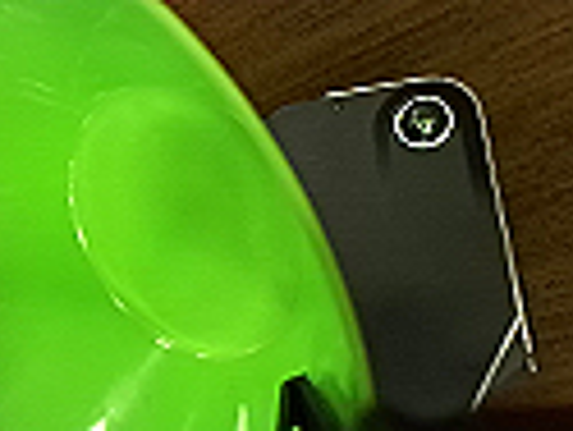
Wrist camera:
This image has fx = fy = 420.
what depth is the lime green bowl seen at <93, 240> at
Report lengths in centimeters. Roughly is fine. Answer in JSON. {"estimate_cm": 17}
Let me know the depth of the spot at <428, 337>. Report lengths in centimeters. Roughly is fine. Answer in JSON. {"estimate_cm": 45}
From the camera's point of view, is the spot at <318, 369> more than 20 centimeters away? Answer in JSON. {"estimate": false}
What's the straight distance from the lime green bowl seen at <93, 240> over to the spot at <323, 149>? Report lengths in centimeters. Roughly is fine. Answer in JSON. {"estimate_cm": 35}
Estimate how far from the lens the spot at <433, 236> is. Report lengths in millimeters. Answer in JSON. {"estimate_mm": 452}
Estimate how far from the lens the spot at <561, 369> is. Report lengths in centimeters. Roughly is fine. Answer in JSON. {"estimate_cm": 66}
